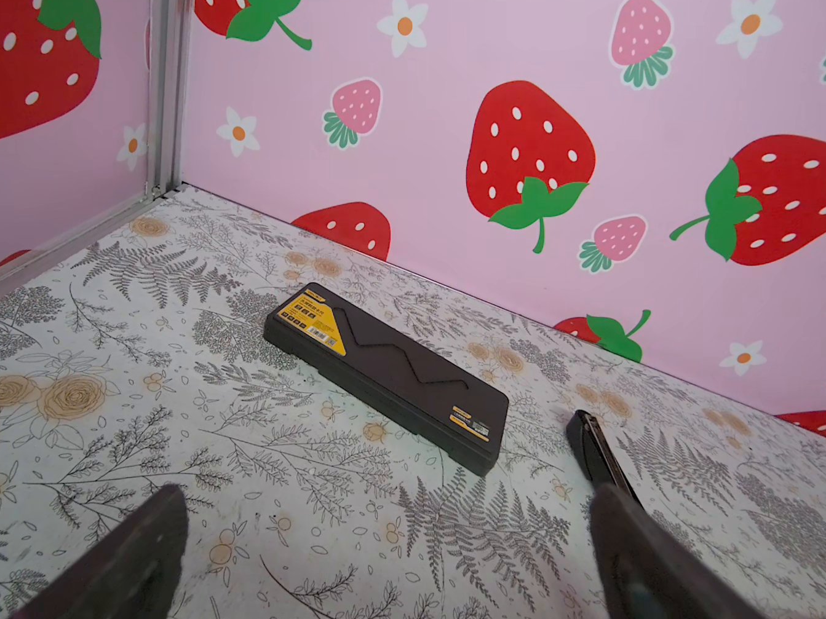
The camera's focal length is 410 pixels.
Query: What's the lateral misalignment of the black case at [417, 387] relative to the jaws? Measure in cm.
Result: Right: 2.9 centimetres
Query: How close are the fingertips to the yellow label at [311, 316], distance-wise? Measure in cm.
Result: 33.8 centimetres
Query: how far till the fingertips are even with the black case at [417, 387]
Measure in cm.
Result: 24.4 centimetres
